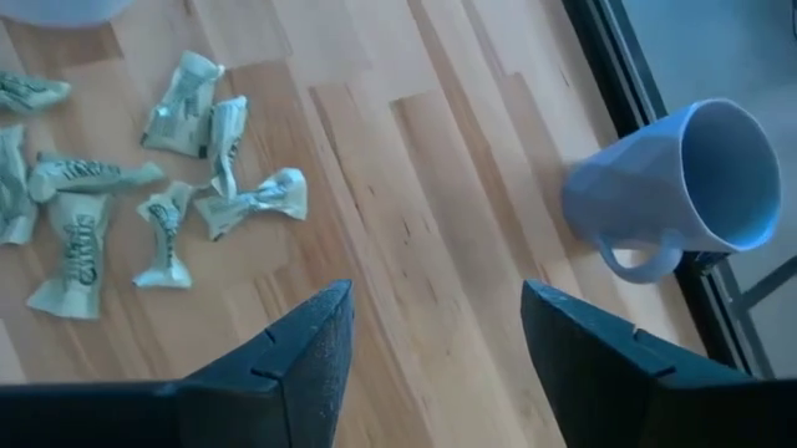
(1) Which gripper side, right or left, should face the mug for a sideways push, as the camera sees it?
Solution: Right
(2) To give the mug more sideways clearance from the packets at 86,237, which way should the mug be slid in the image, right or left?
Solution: Right
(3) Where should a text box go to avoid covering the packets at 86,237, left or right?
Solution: Right
